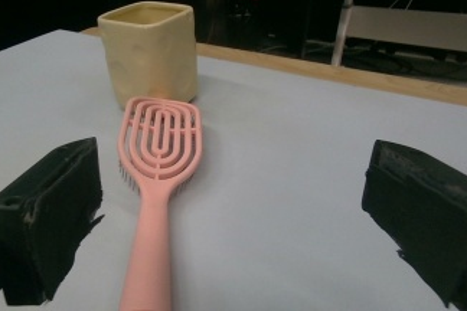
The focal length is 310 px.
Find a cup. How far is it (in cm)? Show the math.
Position in the image: (149, 49)
Edges: (106, 58), (195, 48)
Size in pixels = √((195 − 106)² + (58 − 48)²) = 90 px
Physical size ≈ 9.7 cm
Depth = focal length × physical size / size in pixels = 310 × 9.7 / 90 = 33.4 cm
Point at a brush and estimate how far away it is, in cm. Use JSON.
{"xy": [159, 160], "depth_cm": 26.2}
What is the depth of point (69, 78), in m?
0.471
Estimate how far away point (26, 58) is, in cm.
54.7
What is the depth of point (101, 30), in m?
0.324
